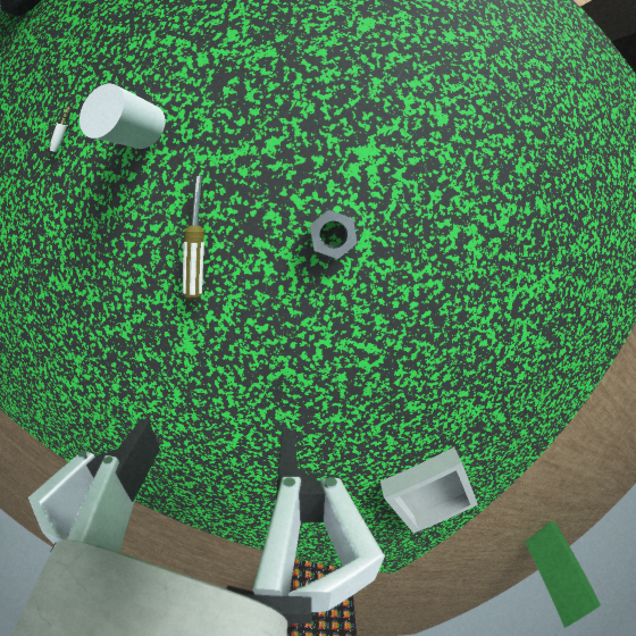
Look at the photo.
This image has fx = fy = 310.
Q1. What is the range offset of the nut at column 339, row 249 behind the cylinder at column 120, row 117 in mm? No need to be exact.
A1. 66

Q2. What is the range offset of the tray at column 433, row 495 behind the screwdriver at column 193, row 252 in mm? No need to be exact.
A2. 103

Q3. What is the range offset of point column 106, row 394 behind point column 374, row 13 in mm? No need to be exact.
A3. 99

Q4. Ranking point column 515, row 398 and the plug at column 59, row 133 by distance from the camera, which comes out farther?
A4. point column 515, row 398

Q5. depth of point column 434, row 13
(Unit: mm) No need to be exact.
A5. 131

